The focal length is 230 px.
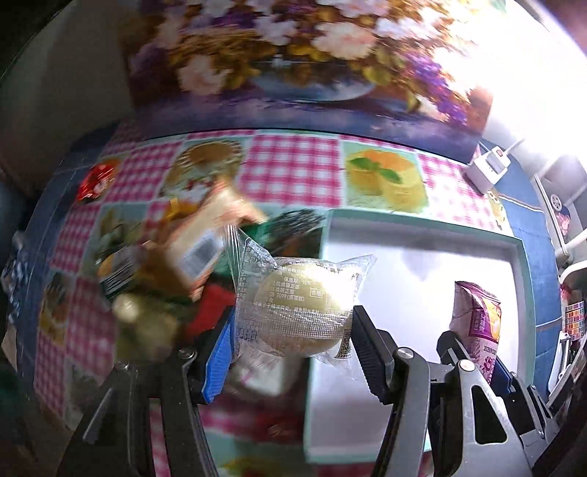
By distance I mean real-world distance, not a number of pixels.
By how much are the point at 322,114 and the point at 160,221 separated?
0.860 feet

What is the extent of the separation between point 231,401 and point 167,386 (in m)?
0.152

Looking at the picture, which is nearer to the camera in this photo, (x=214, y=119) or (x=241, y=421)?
(x=241, y=421)

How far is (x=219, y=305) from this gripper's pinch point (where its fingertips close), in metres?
0.082

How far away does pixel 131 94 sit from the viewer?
0.788 feet

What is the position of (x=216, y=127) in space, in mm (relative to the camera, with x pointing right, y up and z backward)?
(-122, 198, -305)

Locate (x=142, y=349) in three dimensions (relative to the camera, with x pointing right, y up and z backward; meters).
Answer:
(-0.147, -0.096, -0.170)

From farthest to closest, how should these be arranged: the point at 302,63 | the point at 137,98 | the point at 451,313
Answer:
the point at 137,98
the point at 302,63
the point at 451,313

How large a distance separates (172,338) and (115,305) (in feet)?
0.244

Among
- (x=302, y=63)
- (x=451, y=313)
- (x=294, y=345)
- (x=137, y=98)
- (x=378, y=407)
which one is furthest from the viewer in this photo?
(x=137, y=98)

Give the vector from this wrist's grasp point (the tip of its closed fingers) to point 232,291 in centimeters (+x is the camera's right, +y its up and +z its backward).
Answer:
(-5.2, 0.0, -5.9)

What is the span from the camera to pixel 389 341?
80 mm

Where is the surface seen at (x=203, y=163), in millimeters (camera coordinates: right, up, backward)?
(-124, 123, -279)

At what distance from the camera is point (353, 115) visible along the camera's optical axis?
26.6cm

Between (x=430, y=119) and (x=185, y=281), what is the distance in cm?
36.9

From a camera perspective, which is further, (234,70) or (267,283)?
(234,70)

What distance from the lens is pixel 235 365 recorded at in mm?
163

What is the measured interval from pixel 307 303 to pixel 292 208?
0.520ft

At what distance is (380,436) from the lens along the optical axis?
0.148 metres

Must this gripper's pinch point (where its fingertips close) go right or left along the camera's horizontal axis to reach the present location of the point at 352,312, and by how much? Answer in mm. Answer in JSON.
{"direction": "right", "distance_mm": 30}

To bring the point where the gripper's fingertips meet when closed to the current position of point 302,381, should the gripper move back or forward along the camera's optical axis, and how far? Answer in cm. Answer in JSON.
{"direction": "forward", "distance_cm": 4.7}

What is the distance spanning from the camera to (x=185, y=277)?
16.7 cm

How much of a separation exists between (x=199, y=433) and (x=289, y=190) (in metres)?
0.245

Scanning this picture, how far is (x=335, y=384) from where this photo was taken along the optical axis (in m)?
0.173

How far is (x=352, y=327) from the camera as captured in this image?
0.340 feet

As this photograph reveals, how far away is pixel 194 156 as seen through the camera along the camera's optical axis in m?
0.287

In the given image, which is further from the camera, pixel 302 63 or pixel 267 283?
pixel 302 63
